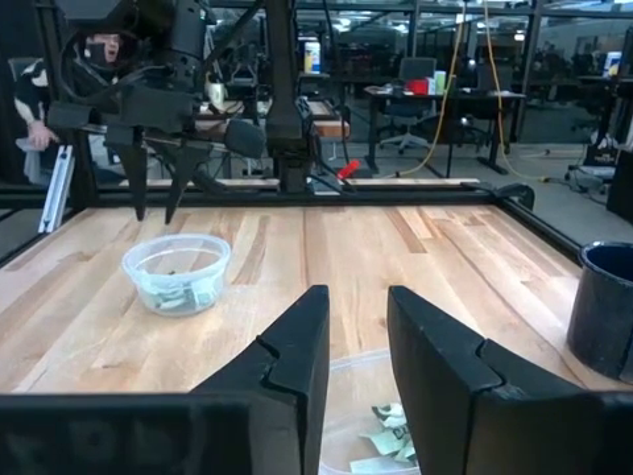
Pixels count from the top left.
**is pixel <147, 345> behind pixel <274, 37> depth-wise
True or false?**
false

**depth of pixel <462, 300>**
46.2 cm

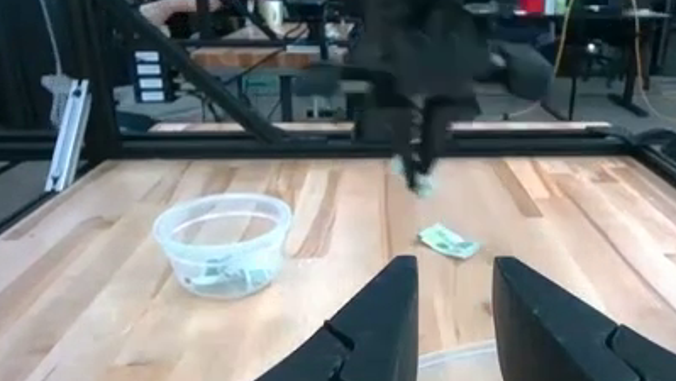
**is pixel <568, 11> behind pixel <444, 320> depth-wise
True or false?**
true

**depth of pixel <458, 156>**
74.5 cm

